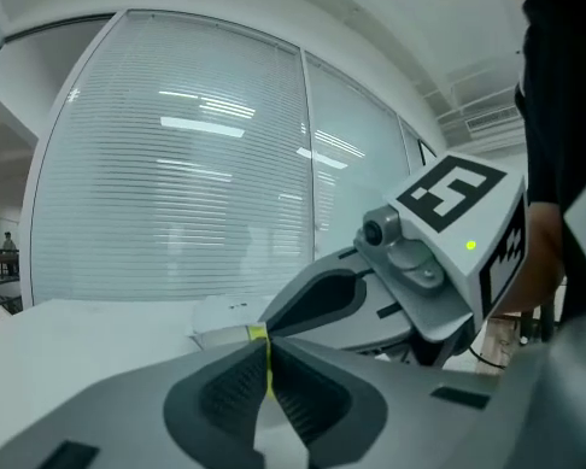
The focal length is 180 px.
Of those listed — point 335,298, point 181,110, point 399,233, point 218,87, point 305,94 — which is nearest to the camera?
point 399,233

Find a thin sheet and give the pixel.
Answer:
(259, 333)

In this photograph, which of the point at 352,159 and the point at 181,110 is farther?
the point at 352,159

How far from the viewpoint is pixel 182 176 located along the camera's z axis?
0.535m

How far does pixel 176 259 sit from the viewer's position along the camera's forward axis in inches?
19.83

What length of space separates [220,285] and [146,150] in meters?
0.535

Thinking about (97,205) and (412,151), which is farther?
(412,151)

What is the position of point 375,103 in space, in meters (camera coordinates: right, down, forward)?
(0.695, -1.064, 1.286)

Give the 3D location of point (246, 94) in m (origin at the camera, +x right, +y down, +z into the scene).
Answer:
(-0.185, -0.630, 0.691)

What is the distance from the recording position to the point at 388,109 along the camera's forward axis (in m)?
1.379

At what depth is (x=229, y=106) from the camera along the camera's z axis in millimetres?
645

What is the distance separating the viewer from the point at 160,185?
492mm

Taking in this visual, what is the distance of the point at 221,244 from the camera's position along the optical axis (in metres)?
0.591

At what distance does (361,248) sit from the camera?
149mm

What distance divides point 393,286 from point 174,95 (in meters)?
0.872

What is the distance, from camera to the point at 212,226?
58.1 cm

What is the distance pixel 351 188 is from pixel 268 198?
50.5 centimetres

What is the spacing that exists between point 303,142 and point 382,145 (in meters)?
0.756
